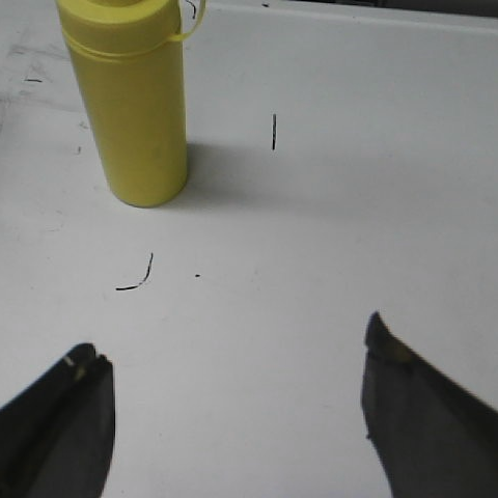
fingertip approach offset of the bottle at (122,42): 16.9 cm
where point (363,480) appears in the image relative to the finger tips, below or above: below
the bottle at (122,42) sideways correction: left: 5.4 cm
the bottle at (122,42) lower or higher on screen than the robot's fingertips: higher
